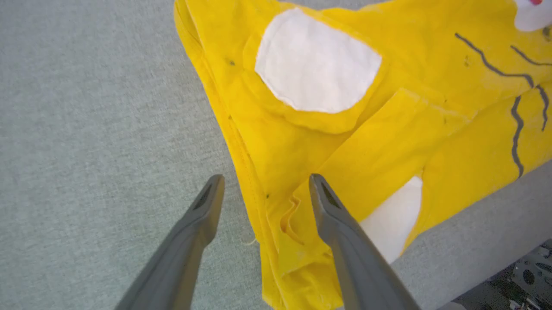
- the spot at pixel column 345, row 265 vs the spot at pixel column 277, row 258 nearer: the spot at pixel column 345, row 265
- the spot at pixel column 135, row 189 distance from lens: 12 cm
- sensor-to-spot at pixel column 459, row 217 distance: 14 cm
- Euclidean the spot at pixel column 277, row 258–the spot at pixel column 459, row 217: 13 cm
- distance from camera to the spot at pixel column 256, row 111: 12 cm
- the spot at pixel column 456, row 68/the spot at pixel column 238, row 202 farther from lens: the spot at pixel column 456, row 68
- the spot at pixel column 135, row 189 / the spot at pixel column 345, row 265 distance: 12 cm
